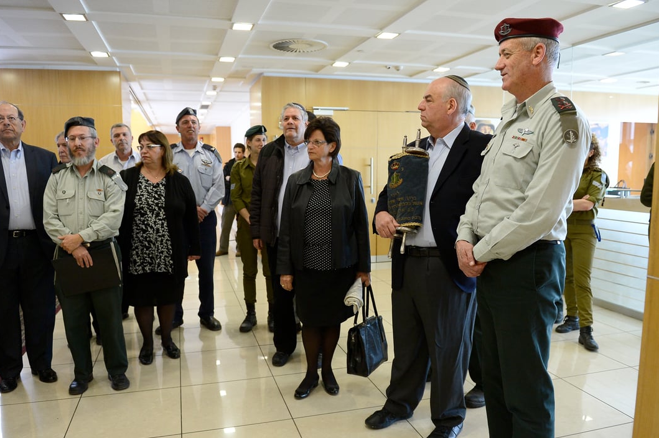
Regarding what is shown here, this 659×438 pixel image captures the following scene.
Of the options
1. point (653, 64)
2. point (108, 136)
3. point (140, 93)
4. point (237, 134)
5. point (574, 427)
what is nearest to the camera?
point (574, 427)

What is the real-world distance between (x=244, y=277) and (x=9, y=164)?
6.78 feet

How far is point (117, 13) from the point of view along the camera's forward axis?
463 cm

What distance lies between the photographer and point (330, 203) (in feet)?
9.21

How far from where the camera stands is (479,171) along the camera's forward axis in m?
2.27

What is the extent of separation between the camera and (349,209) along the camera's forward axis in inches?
111

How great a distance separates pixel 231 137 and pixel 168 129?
412 cm

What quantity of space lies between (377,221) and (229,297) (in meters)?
3.28

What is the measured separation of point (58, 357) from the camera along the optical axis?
3.57m

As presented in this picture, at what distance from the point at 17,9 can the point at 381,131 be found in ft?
17.7

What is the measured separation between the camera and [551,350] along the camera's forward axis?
3.79 metres

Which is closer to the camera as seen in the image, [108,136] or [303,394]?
[303,394]

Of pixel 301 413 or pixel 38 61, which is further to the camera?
pixel 38 61

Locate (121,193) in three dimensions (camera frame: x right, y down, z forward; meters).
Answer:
(-1.34, -0.16, 3.00)

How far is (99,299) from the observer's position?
9.78 ft

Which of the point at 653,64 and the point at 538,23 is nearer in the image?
the point at 538,23

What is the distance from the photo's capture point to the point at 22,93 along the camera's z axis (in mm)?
6938

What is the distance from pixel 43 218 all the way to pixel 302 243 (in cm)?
165

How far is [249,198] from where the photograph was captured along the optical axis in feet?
15.1

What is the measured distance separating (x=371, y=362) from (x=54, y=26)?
4982 millimetres

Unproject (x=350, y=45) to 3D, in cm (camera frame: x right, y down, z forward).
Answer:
(26, -220, 606)

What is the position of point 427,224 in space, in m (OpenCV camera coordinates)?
(0.48, 0.03, 2.33)

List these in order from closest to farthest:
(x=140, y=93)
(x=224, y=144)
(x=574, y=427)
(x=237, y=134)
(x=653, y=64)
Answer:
(x=574, y=427), (x=653, y=64), (x=140, y=93), (x=237, y=134), (x=224, y=144)
